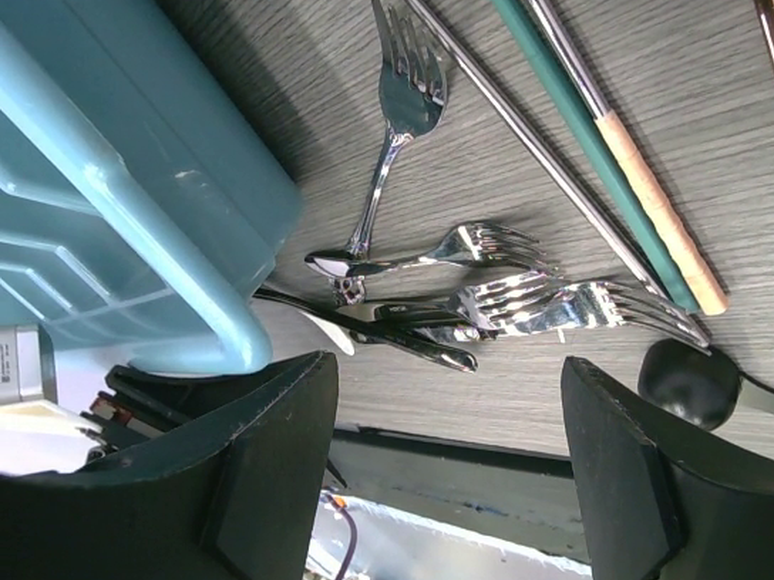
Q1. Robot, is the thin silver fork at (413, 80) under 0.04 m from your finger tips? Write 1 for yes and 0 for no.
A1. 0

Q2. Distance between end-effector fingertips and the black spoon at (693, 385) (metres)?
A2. 0.109 m

